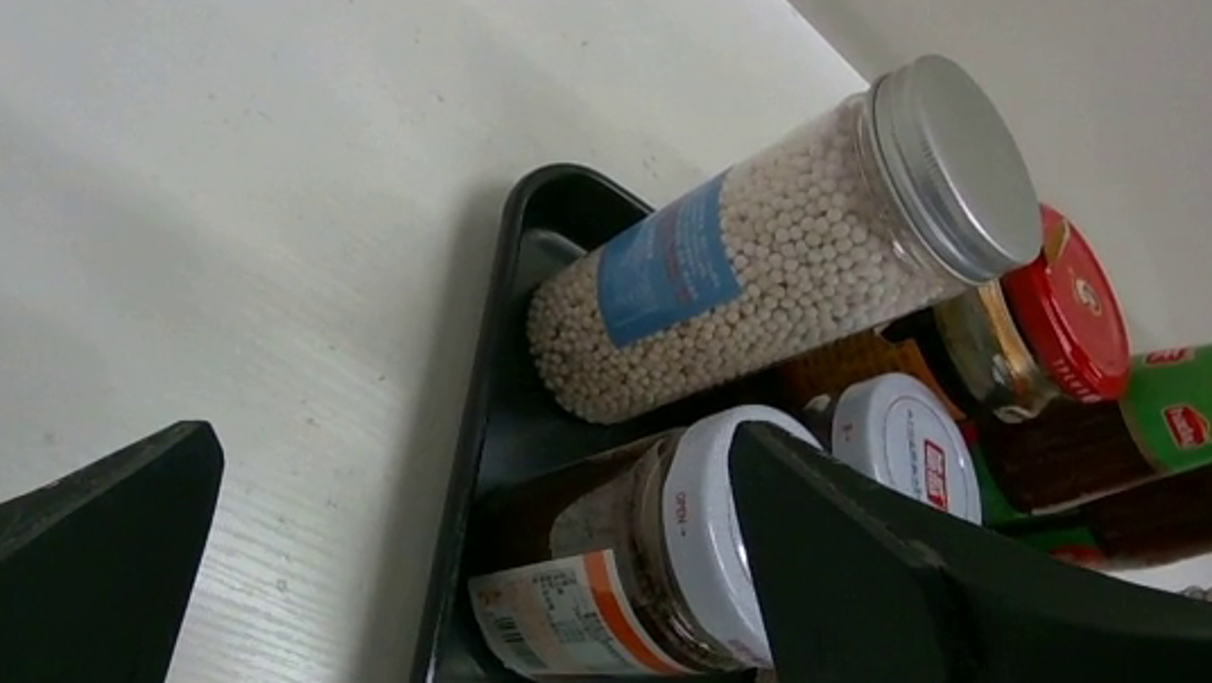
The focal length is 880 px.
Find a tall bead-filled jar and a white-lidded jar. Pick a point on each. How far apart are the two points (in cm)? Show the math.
Tall bead-filled jar: pixel (894, 202), depth: about 20.5 cm
White-lidded jar: pixel (609, 568), depth: about 21.1 cm
Offset in the image plane: about 10.9 cm
Depth offset = 21.1 - 20.5 = 0.6 cm
Straight-line distance = sqrt(offset in the image plane^2 + depth offset^2) = sqrt(10.9^2 + 0.6^2) = 10.9 cm
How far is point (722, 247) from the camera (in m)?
0.241
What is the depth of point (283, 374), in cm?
24.9
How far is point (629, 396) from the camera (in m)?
0.290
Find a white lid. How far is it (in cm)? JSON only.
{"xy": [894, 433], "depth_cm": 25.4}
